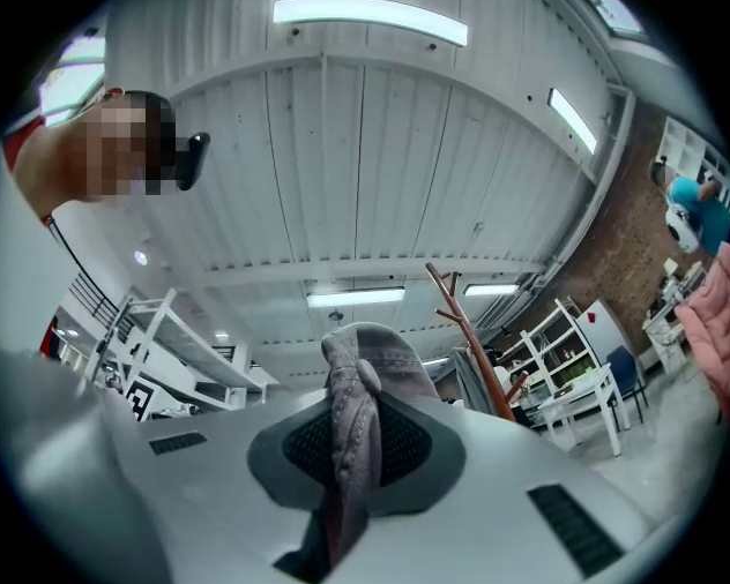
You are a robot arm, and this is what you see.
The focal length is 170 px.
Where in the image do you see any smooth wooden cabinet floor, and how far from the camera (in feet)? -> No smooth wooden cabinet floor in this image.
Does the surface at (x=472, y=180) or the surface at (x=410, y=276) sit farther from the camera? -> The surface at (x=410, y=276).
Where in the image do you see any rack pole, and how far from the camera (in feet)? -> (x=475, y=345), 1.6 feet
